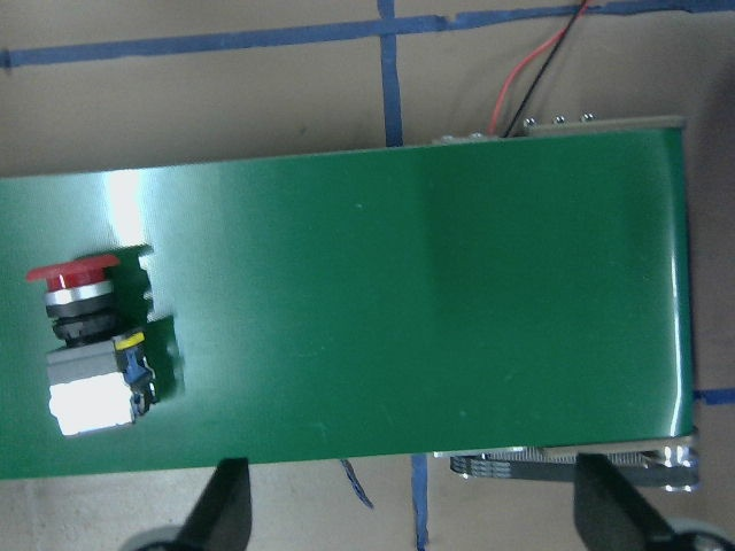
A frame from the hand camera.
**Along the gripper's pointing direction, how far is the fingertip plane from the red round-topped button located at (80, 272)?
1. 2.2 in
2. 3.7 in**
2

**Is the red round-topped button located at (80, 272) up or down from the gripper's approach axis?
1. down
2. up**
2

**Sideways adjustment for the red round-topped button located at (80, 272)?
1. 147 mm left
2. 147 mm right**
1

